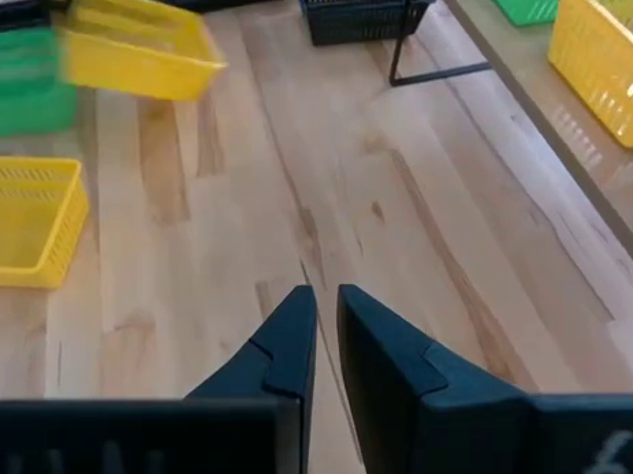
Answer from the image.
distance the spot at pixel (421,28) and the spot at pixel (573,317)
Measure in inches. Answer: 15.8 inches.
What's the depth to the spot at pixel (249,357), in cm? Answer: 6.9 centimeters.
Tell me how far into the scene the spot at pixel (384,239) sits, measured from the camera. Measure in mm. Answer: 409 millimeters.
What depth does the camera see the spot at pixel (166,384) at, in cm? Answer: 33.9 centimeters.
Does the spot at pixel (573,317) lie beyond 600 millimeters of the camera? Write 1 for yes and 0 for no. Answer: 0
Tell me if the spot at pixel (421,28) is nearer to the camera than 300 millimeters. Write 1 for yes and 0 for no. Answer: 0
